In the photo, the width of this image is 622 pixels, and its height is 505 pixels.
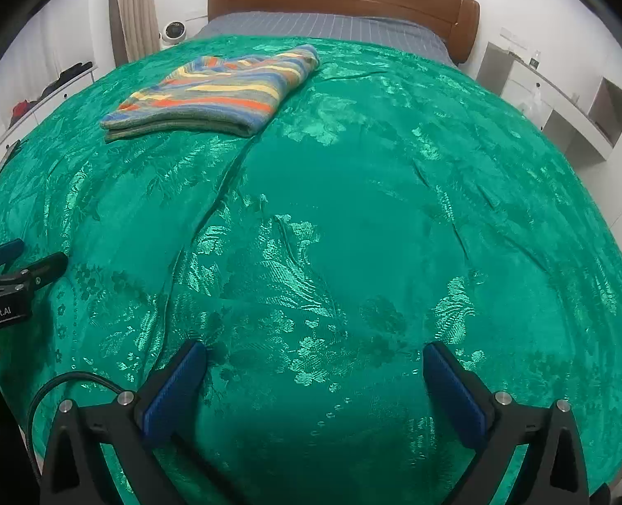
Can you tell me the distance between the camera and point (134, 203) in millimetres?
129

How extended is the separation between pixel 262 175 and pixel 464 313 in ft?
0.44

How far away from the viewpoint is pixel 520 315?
0.10m

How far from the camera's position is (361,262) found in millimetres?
115

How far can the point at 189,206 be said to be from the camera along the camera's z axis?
12.9 cm

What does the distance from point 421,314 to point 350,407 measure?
0.05m

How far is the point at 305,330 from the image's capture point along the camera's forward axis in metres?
0.10

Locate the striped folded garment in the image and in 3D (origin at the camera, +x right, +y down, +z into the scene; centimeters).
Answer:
(223, 94), at (-7.7, -14.2, 18.5)

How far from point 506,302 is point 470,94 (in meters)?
0.52

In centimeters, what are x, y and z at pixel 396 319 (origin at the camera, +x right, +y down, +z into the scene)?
(3.6, 2.8, 10.1)

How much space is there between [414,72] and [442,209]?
1.578ft

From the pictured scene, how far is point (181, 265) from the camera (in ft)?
0.35

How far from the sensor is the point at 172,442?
67mm

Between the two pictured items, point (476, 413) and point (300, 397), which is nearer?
point (476, 413)

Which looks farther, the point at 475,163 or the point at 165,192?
the point at 475,163

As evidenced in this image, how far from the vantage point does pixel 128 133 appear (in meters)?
0.18

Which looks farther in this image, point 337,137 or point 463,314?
point 337,137

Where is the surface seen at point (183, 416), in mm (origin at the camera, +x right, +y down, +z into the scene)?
(-46, 57, 68)
